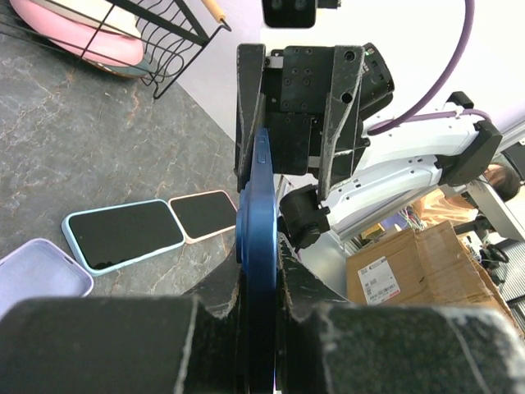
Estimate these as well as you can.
The phone seen at (110, 238): how wide in mm? 76 mm.
How far off is the case seen at (35, 271) from whoever took this picture in mm? 306 mm.
How far from the camera would you say the phone seen at (110, 238) is in mm? 373 mm.
